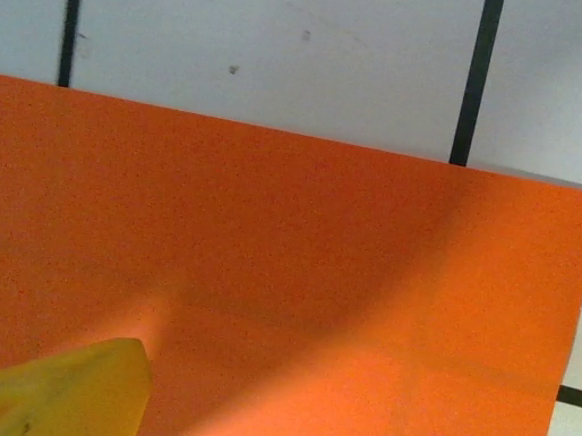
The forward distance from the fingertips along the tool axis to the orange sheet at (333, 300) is 0.6 inches.
